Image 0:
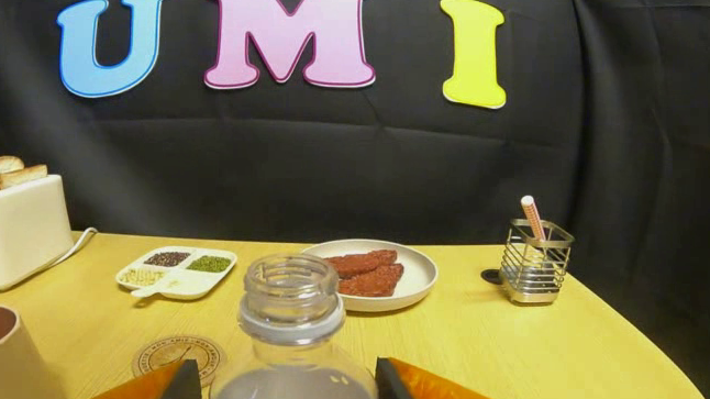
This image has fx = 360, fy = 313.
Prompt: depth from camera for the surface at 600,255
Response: 0.737 metres.

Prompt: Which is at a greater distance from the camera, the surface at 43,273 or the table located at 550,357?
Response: The surface at 43,273.

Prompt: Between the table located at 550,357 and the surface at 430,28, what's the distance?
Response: 0.724 metres.

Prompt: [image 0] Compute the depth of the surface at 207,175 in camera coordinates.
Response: 0.689 metres.

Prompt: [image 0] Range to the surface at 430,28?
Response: 0.694 metres.

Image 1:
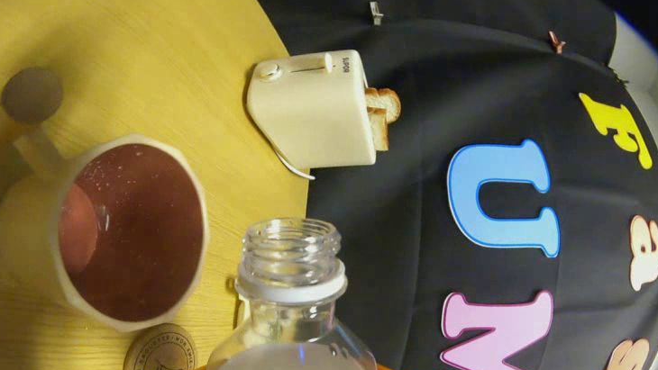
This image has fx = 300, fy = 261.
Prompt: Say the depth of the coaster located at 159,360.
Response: 0.170 metres.

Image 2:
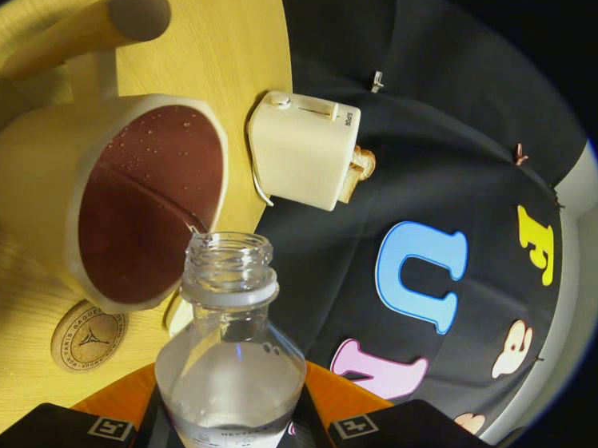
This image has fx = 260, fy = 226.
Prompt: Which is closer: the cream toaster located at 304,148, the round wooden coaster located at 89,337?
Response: The round wooden coaster.

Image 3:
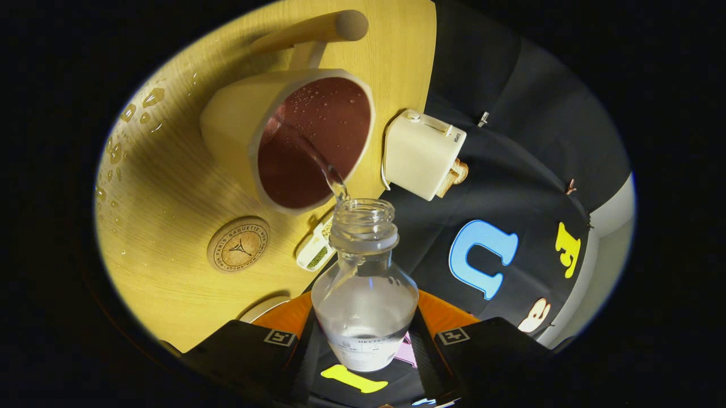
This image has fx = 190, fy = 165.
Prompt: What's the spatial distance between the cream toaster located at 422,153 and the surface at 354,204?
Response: 0.313 metres.

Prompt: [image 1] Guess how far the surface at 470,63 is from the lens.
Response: 0.798 metres.

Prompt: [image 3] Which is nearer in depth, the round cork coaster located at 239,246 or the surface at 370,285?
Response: The surface at 370,285.

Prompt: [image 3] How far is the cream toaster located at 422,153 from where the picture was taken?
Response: 0.350 metres.

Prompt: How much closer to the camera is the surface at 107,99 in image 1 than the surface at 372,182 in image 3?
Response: 0.334 metres.

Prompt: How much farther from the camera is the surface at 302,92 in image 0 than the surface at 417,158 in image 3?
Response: 0.312 metres.

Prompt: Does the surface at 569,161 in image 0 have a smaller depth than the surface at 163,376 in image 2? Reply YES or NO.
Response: NO.

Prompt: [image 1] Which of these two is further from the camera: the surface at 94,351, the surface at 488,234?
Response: The surface at 488,234.

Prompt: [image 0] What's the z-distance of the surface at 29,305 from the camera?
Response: 0.308 metres.

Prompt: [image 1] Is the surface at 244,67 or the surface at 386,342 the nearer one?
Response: The surface at 244,67.

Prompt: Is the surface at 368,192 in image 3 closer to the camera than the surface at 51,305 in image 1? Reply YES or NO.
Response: NO.

